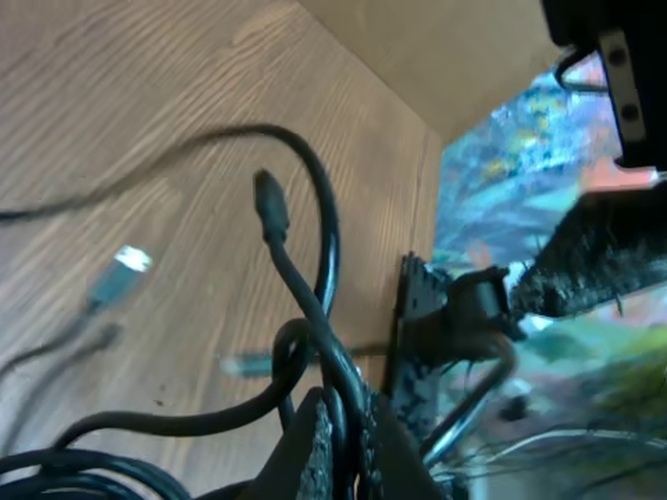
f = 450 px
Q1. The silvery USB-like plug at 121,274 is how far from the spot at 496,439 in cm? Leave out the unit.
A1. 170.8

Q2. Is the silvery USB-like plug at 121,274 in excess of 20cm from the lens?
A2. yes

Q3. The spot at 204,272 is how far from the camera in cm? Leave out the unit.
A3. 45.0

Q4. I'd like the distance from the camera to the spot at 496,439. I need it in cm. Leave out the unit.
A4. 171.7

Q5. What's the distance to the spot at 407,286 from the camera position in cm? Leave out the unit.
A5. 60.5

Q6. Not the pixel distance, the real one: how far is the spot at 589,399 from the spot at 204,272 in cm? Leave out the unit.
A6. 158.1

Q7. What's the camera's distance to the spot at 100,246 in cm? Leave out the unit.
A7. 39.8

Q8. For the log: distance between the spot at 594,428 and the spot at 534,185 in cm? Leave out the unit.
A8. 84.5

